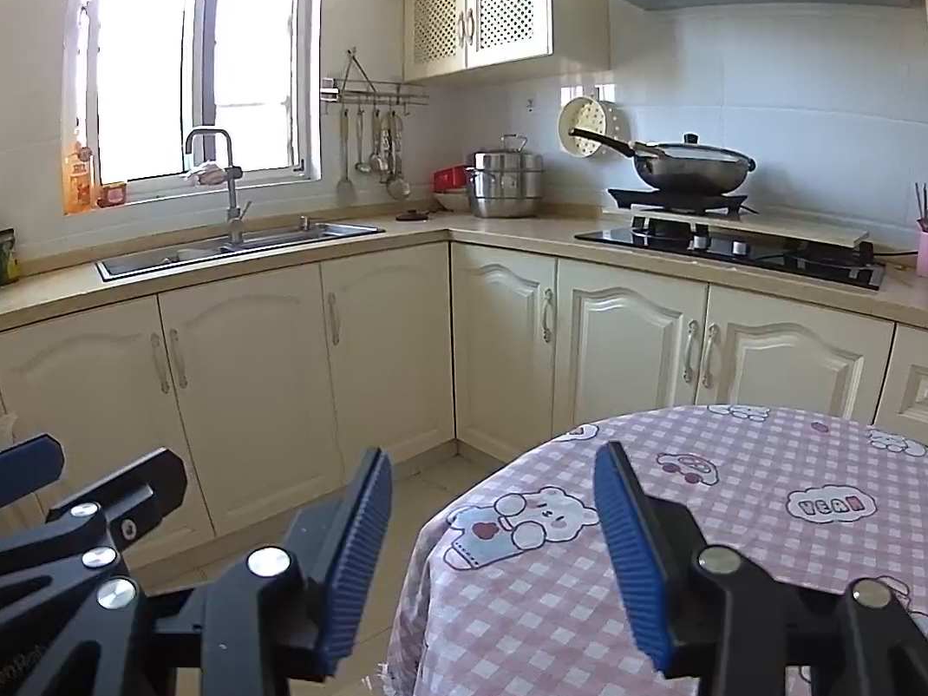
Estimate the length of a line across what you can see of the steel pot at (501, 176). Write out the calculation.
Real size: about 26.9 cm
Edge pixels: (467, 175), (543, 175)
Size in pixels = 543 - 467 = 76 px
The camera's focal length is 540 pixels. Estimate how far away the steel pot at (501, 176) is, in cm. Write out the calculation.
Depth = focal length * real size / size in pixels = 540 * 26.9 / 76 = 191.1 cm
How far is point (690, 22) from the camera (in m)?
1.439
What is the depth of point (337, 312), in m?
1.379
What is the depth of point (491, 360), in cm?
159.6
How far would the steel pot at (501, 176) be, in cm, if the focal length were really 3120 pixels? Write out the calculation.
Depth = focal length * real size / size in pixels = 3120 * 26.9 / 76 = 1104.3 cm
